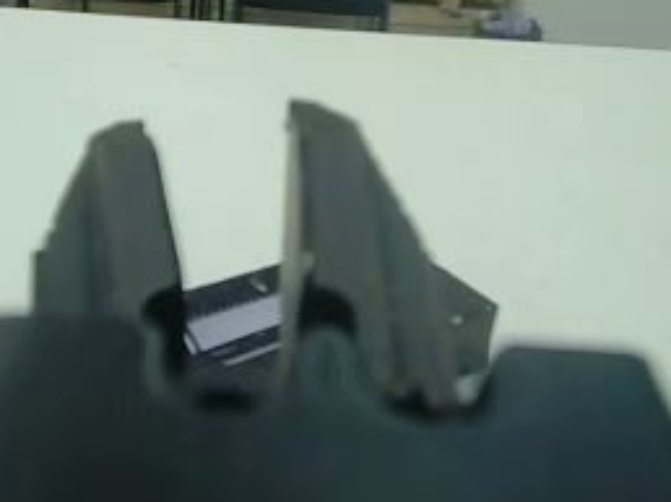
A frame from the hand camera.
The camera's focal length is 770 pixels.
Give me the range from the camera to point 261,279. (in millimeters)

242 mm.

Give me the range from the camera to point 245,266. (in millimeters)

297 mm.

Give me the range from the camera to point 490,87. (in millimeters)

518 mm.

Give me the range from the camera to point 136,32. (in millimeters)

545 mm.

Give me the range from the camera to point 196,248. (in millimeters)

303 mm.

